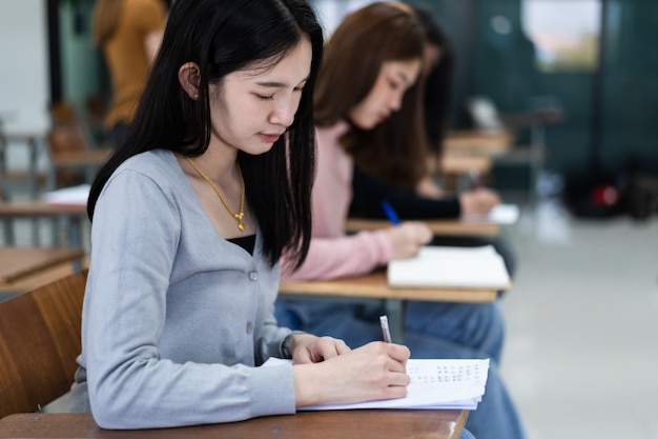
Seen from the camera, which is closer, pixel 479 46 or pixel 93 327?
pixel 93 327

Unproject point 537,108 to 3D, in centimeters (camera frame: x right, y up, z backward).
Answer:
(175, 93, -754)

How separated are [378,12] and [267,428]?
1498 millimetres

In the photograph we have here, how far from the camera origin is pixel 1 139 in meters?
6.07

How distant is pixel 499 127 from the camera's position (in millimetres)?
6594

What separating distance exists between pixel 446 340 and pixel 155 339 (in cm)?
141

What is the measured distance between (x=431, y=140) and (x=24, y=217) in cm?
149

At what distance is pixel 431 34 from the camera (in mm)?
3410

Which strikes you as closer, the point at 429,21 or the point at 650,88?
the point at 429,21

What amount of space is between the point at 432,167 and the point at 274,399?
2762mm

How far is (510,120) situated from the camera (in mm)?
6836

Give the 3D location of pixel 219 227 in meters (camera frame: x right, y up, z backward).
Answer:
(-0.16, -0.01, -1.28)

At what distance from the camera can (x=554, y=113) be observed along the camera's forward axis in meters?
6.63

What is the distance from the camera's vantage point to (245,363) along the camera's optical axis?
1.32 metres

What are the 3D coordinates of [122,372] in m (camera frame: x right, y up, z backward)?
(-0.24, -0.18, -1.03)

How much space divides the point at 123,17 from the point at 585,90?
500 centimetres

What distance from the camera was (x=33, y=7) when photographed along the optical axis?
27.0 feet

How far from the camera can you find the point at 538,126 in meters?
7.47

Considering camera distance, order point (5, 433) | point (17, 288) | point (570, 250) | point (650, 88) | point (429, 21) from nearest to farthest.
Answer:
point (5, 433)
point (17, 288)
point (429, 21)
point (570, 250)
point (650, 88)

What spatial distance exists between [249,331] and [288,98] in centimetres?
34

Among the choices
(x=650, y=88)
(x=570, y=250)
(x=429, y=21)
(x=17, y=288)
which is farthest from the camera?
(x=650, y=88)

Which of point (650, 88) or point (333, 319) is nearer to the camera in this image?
point (333, 319)

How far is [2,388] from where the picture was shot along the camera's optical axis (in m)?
1.22
